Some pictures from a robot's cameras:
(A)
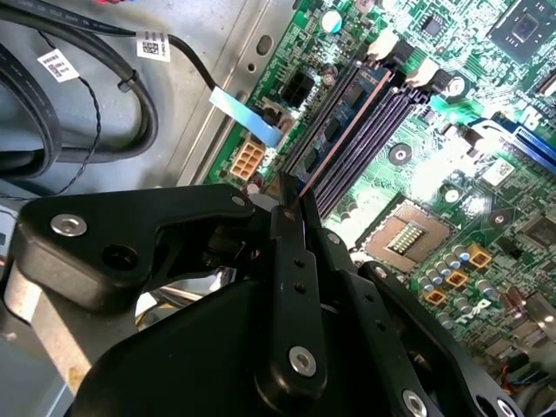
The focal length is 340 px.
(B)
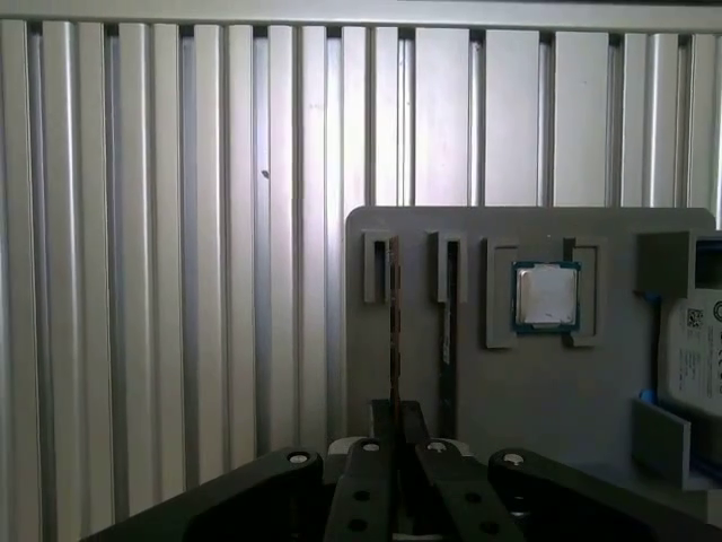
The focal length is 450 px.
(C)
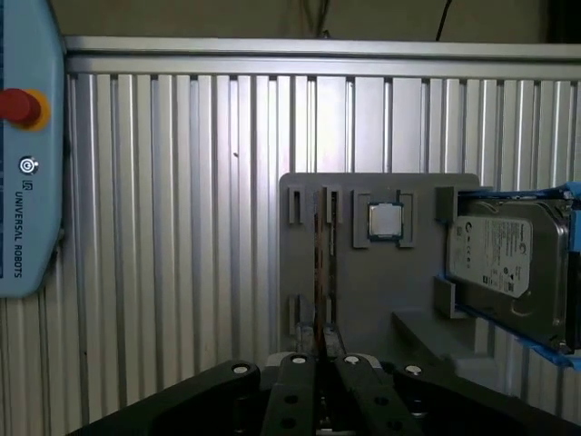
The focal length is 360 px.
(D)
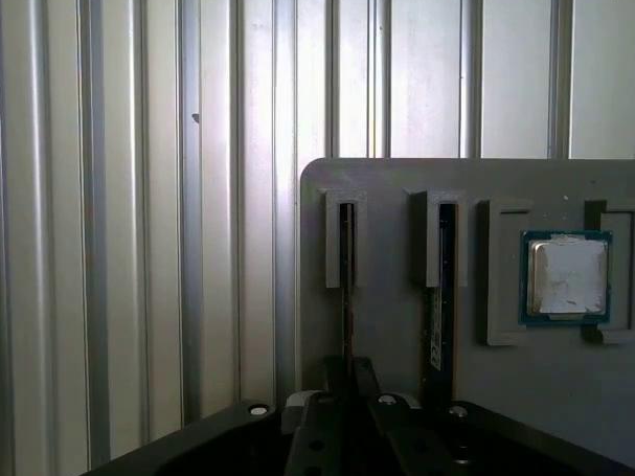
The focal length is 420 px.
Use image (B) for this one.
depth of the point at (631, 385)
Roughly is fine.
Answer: Roughly 25 cm
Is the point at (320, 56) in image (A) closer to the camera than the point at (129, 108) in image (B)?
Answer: Yes
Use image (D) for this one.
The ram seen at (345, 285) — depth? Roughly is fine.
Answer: Roughly 16 cm
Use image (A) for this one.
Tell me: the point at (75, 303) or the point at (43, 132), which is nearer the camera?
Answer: The point at (75, 303)
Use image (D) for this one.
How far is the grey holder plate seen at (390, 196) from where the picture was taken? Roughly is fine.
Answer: Roughly 17 cm
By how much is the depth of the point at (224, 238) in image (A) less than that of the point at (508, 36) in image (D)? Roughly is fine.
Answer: 7 cm
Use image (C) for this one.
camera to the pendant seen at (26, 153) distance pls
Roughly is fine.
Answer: Roughly 32 cm
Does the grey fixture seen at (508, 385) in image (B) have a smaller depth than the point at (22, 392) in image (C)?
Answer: Yes
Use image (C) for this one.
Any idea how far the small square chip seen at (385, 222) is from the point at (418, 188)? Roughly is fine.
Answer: Roughly 5 cm
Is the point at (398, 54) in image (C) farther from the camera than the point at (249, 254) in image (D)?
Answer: Yes
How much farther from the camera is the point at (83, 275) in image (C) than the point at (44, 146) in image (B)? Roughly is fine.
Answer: 13 cm
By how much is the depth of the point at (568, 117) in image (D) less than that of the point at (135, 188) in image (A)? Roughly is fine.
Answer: 3 cm
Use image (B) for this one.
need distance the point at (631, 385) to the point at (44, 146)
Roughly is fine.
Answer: Roughly 35 cm
